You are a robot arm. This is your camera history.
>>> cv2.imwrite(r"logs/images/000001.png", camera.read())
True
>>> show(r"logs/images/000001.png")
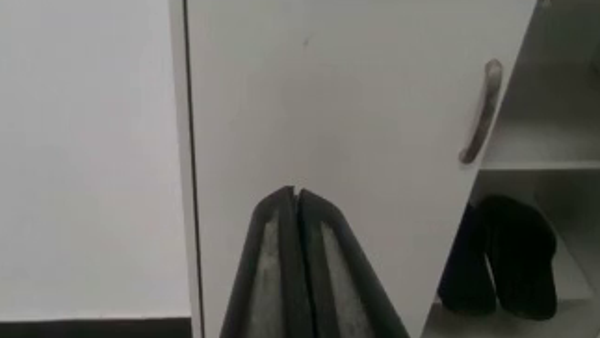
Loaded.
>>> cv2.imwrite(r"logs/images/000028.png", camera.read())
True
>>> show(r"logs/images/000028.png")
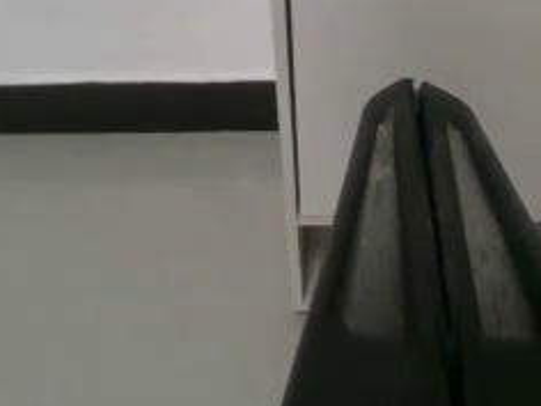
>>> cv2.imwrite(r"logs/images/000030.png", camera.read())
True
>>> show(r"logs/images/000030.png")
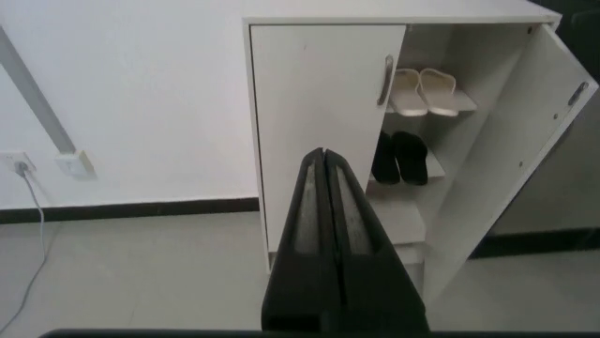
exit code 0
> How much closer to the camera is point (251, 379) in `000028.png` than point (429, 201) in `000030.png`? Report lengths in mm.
200
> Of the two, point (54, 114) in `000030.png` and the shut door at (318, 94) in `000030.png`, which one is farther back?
point (54, 114) in `000030.png`
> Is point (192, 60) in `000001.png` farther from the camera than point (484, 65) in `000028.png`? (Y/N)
N.
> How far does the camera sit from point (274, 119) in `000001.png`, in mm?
433
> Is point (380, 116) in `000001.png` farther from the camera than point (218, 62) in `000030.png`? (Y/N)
N.
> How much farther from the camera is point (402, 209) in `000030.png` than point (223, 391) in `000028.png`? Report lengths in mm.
284
